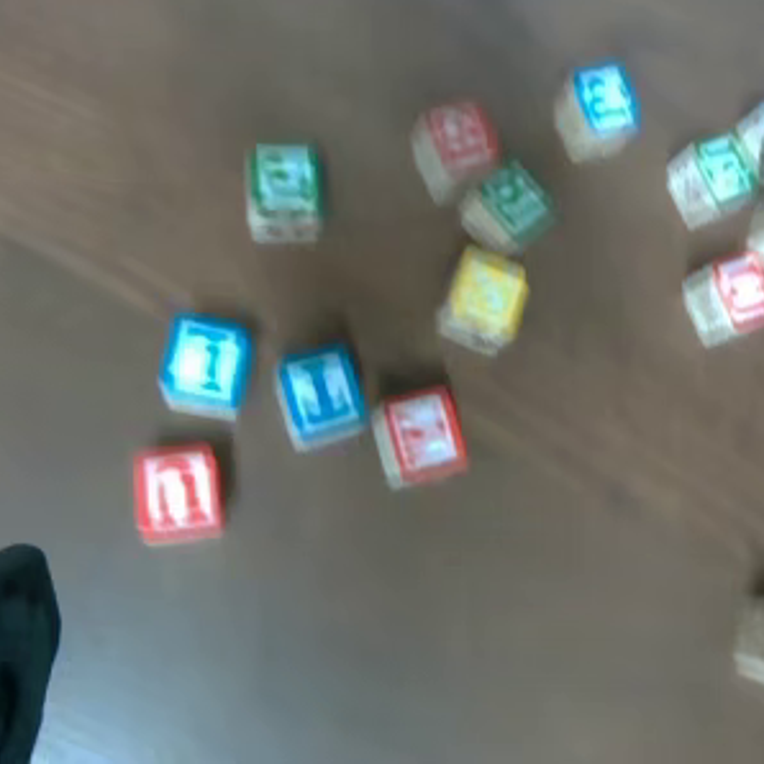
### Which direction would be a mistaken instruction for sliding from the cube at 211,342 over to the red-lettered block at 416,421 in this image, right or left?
Left

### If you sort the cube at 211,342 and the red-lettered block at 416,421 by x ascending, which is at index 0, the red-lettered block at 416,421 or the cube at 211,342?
The cube

